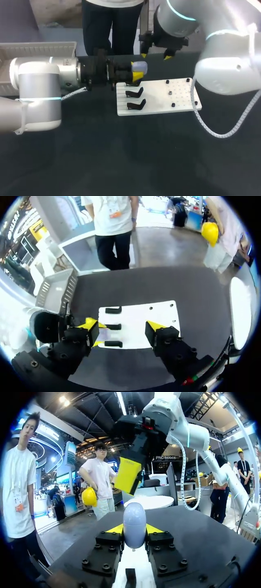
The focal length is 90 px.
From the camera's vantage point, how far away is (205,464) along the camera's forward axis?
12.042ft

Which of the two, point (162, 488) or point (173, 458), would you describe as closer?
point (162, 488)

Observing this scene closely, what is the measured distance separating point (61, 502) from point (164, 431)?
10.167 ft

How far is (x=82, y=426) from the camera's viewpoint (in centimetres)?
317.1

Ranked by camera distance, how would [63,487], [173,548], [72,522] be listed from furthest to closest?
[63,487] → [72,522] → [173,548]

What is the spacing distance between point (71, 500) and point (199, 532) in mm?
3487

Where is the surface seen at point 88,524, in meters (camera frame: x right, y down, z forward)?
(-1.209, 0.849, 1.929)

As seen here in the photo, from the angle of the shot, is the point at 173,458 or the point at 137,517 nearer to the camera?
the point at 137,517

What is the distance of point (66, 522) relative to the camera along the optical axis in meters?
1.926

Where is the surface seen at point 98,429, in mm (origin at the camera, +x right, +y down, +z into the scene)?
(-2095, -3664, 3765)

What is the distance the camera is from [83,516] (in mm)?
2578

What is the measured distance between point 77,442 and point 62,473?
163.7 cm

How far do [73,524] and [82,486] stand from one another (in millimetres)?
2109

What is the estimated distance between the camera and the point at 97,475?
3.095 feet

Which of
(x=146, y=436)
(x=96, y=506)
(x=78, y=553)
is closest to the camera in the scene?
(x=146, y=436)

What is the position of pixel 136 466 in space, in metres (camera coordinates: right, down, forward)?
(0.002, -0.033, 0.107)

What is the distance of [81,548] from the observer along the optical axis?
0.736 feet

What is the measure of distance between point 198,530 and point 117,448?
6282 mm

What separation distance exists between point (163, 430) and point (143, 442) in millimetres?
48

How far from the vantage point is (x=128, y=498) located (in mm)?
1364

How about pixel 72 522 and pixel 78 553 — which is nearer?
pixel 78 553

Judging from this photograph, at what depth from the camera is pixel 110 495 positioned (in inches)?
41.67

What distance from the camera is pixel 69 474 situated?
2798mm
